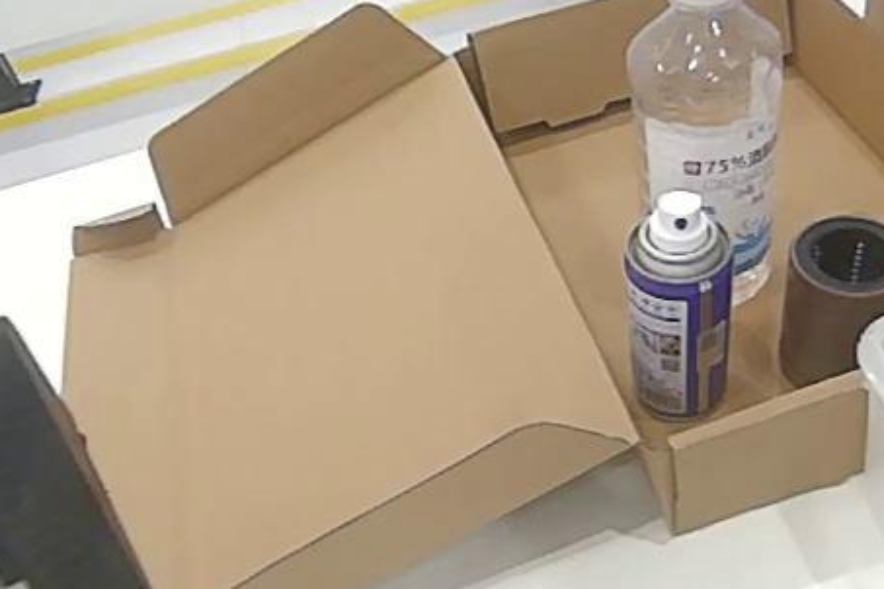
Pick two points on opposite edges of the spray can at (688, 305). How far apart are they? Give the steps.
True size: about 4.2 cm
Edges: (629, 305), (732, 305)
Size in the image = 732 - 629 = 103 px
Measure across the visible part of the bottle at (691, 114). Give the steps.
True size: about 6.0 cm
Edges: (637, 114), (777, 114)
Size in the image = 777 - 637 = 140 px
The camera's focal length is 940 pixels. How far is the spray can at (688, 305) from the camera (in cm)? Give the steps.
Depth = focal length * true size / size in the image = 940 * 4.2 / 103 = 38.3 cm
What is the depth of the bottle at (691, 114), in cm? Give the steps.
Depth = focal length * true size / size in the image = 940 * 6.0 / 140 = 40.3 cm
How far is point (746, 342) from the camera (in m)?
0.461
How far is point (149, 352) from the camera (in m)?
0.510
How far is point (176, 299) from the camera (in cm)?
53.6
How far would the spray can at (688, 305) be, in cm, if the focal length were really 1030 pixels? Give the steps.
Depth = focal length * true size / size in the image = 1030 * 4.2 / 103 = 42.0 cm
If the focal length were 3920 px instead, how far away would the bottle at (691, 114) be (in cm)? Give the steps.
Depth = focal length * true size / size in the image = 3920 * 6.0 / 140 = 168.0 cm
